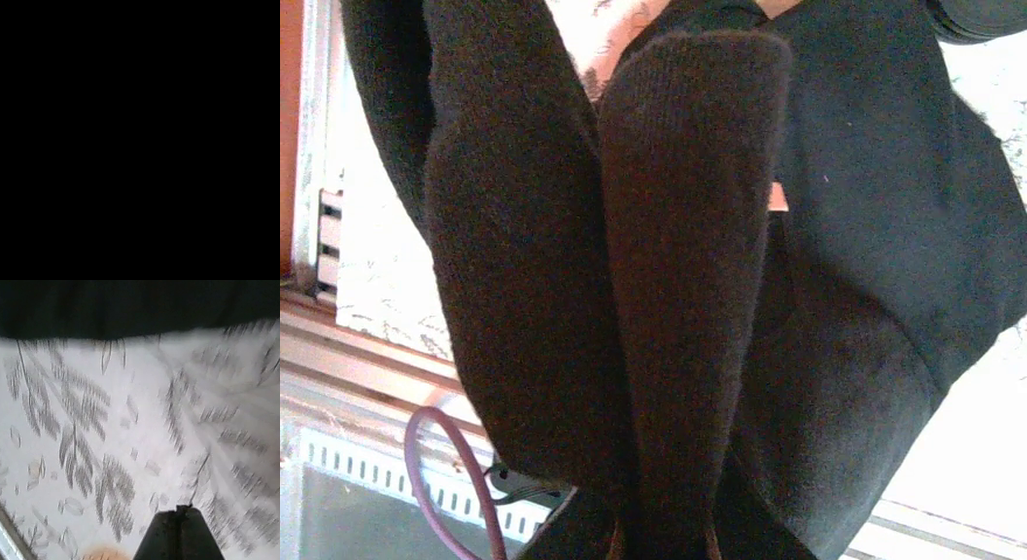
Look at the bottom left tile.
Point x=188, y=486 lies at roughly 5.7 inches from the camera.
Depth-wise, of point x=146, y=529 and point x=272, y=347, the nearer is point x=272, y=347.
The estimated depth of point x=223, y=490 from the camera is 5.5 inches.
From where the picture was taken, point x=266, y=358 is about 5.0 inches away.
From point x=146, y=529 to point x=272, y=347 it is 3.3 inches.
